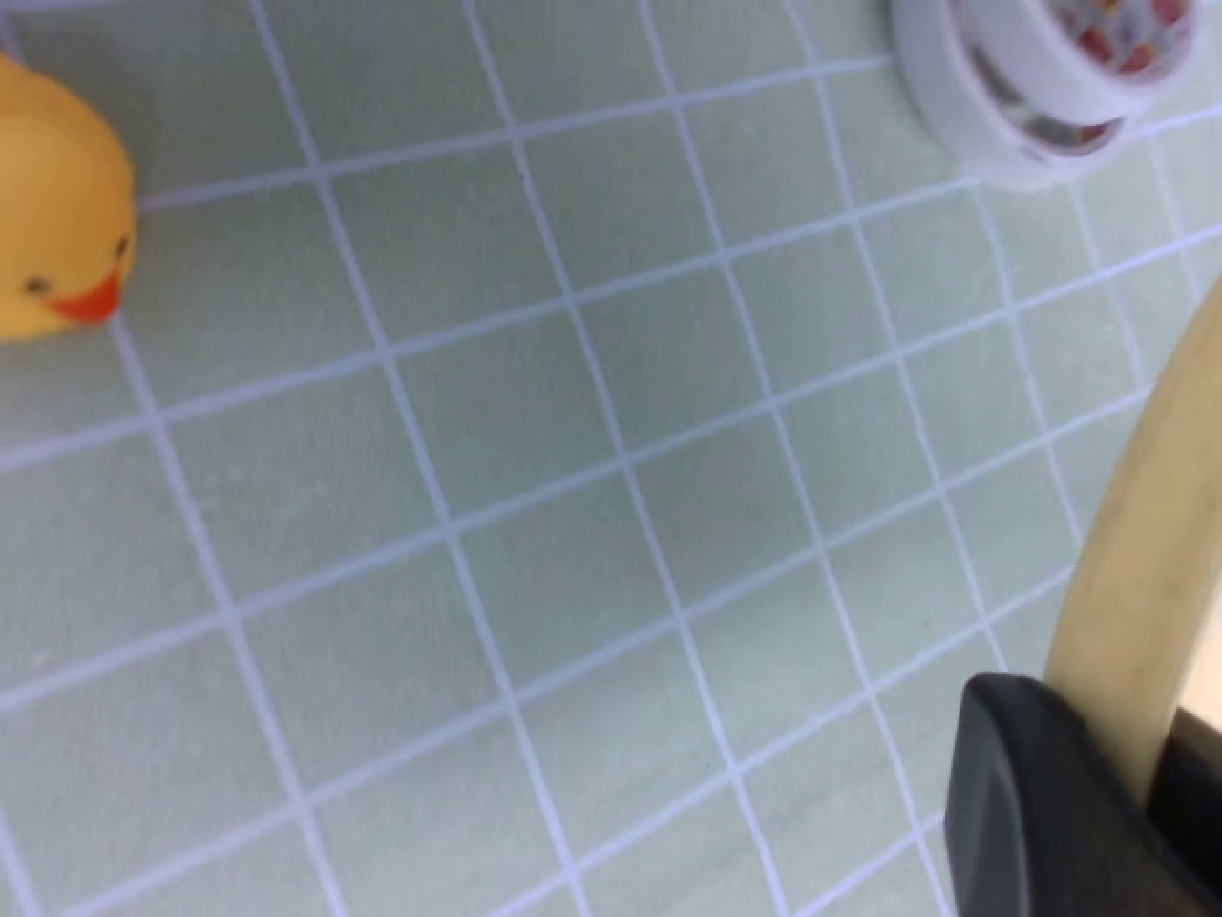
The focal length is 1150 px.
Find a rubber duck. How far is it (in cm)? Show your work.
Pixel: (58, 201)
Opposite edges: (68, 90), (68, 329)
Apparent span = 329 − 90 = 239 px
Real span ≈ 4.4 cm
Depth = focal length × real span / apparent span = 1150 × 4.4 / 239 = 21.2 cm
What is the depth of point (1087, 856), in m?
0.079
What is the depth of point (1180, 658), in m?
0.093
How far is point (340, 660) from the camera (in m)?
0.237
